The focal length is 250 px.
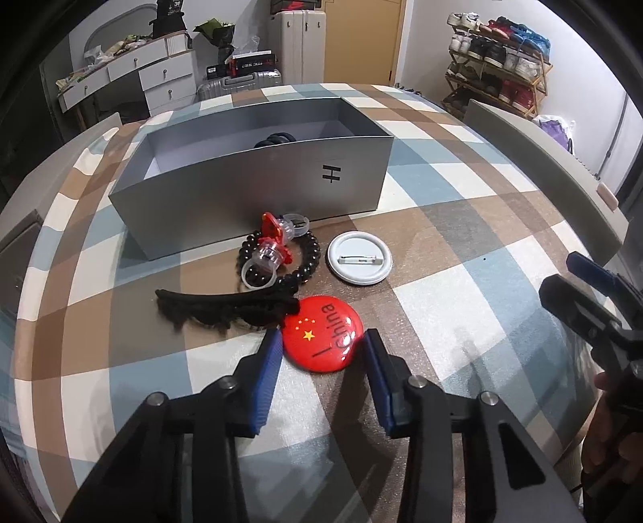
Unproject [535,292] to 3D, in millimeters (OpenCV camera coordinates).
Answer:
(178, 15, 149)

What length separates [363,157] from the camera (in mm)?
142

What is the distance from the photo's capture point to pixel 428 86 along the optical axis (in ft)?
4.97

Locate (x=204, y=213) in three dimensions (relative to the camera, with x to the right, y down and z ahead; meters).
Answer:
(-0.074, -0.038, 0.139)

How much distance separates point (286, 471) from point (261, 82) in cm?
147.9

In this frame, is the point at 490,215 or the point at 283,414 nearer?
the point at 283,414

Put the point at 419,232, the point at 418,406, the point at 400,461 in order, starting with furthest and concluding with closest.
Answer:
the point at 419,232 > the point at 400,461 > the point at 418,406

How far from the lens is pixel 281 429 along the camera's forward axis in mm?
100

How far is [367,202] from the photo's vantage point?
0.18 m

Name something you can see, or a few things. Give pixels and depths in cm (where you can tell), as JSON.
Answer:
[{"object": "red badge", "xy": [322, 336], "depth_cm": 11.8}, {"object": "shoe rack", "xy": [502, 60]}]

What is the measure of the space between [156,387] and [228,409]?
7.9 cm

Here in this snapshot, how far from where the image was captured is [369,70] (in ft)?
5.44

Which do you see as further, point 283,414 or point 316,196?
point 316,196

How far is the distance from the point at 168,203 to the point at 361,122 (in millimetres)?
149

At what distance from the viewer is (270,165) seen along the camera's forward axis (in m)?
0.13

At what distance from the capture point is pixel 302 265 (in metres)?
0.15

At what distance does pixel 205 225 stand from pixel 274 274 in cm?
6.0

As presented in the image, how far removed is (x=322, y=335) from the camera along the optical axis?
0.12m
